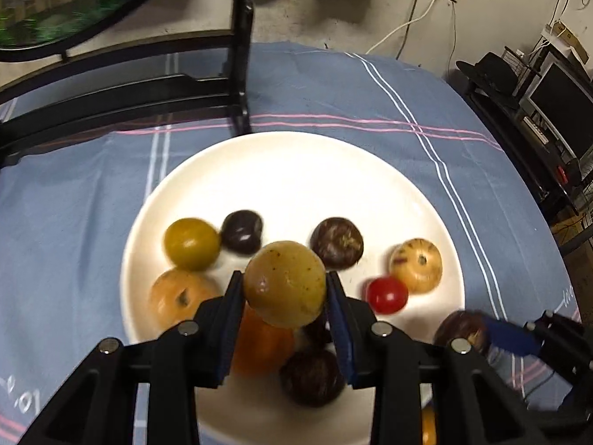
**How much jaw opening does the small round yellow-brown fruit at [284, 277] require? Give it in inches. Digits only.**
1.3

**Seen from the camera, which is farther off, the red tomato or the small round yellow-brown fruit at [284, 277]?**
red tomato

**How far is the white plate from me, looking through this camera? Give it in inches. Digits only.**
9.4

